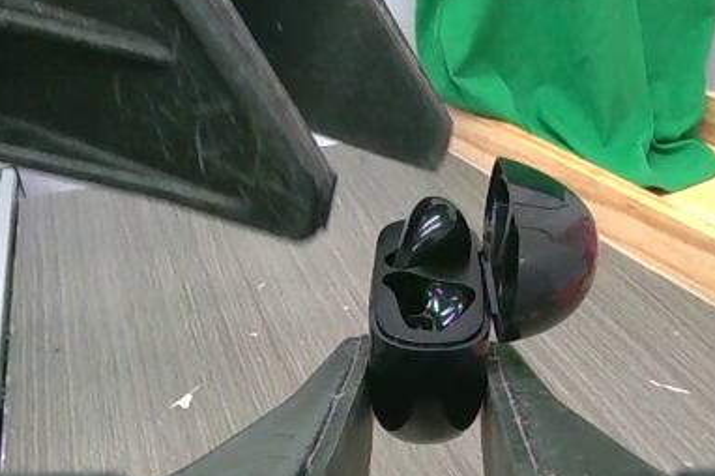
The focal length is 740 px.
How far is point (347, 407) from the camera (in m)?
0.107
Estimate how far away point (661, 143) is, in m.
0.701
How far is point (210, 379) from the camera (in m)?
0.450
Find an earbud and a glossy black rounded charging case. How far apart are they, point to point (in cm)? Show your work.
Earbud: at (437, 238), depth ≈ 13.4 cm
Glossy black rounded charging case: at (453, 291), depth ≈ 12.6 cm
Gap in the image plane ≈ 1.0 cm
Depth gap = 13.4 - 12.6 = 0.8 cm
Distance = √(gap in the image plane² + depth gap²) = √(1.0² + 0.8²) = 1.3 cm
